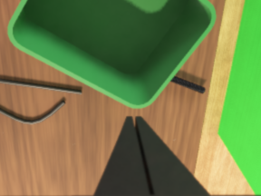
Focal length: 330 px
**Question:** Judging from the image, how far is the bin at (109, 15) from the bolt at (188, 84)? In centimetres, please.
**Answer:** approx. 14.8 cm

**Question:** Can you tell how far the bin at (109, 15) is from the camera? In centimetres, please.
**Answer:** approx. 40.7 cm

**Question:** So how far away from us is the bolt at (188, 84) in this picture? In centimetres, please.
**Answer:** approx. 46.5 cm

